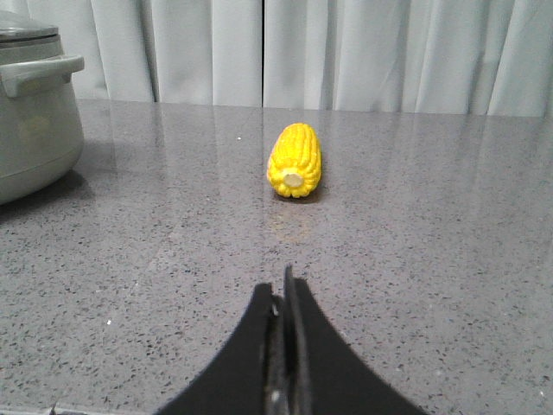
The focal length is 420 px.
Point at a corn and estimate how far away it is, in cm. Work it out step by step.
Location: (295, 160)
Endpoints: (269, 160), (320, 160)
Span in pixels = 320 - 269 = 51 px
Actual span: about 4.9 cm
Distance from the camera = focal length * actual span / span in pixels = 420 * 4.9 / 51 = 40.4 cm
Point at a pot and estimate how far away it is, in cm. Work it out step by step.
Location: (41, 130)
Endpoints: (41, 23), (41, 187)
Span in pixels = 187 - 23 = 164 px
Actual span: about 14.0 cm
Distance from the camera = focal length * actual span / span in pixels = 420 * 14.0 / 164 = 35.9 cm
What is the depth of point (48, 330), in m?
0.238
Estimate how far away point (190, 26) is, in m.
0.724
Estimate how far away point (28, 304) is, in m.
0.258
